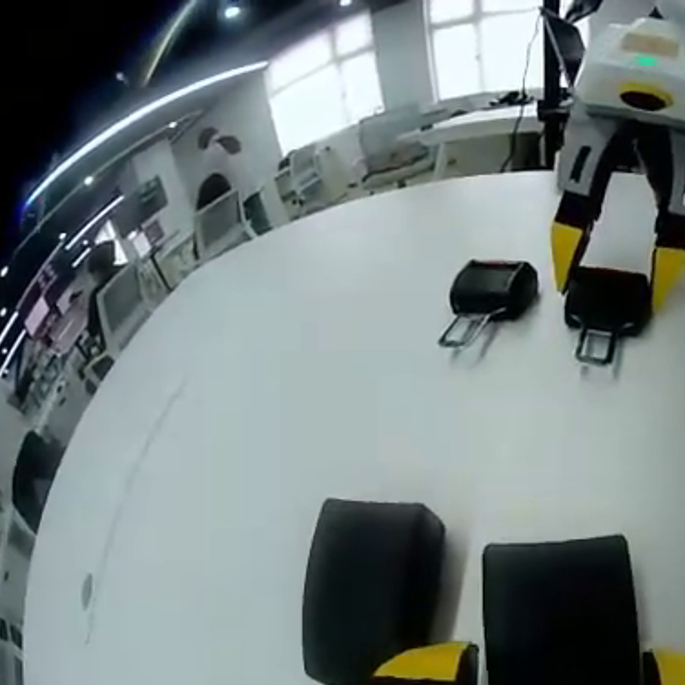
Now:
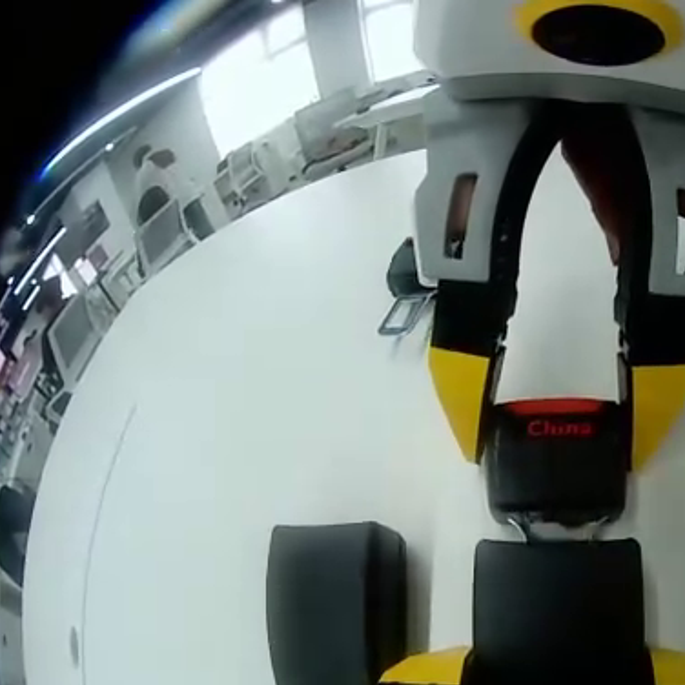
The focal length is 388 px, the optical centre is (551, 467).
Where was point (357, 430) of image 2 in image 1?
[410, 428]
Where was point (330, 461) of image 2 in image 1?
[381, 453]
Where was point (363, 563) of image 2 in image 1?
[406, 541]
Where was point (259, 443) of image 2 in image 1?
[313, 429]
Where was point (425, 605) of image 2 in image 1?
[456, 588]
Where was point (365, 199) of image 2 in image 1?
[427, 218]
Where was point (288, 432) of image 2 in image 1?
[343, 423]
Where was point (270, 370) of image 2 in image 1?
[329, 365]
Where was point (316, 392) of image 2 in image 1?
[372, 390]
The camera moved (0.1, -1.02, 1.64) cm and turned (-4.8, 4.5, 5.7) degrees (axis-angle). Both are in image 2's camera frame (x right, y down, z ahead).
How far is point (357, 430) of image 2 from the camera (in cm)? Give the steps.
In image 1: (410, 428)
Lens distortion: too large to triangulate
Estimated depth ≈ 16.4 cm
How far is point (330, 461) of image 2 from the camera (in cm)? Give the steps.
In image 1: (381, 453)
Lens distortion: too large to triangulate
Estimated depth ≈ 15.7 cm
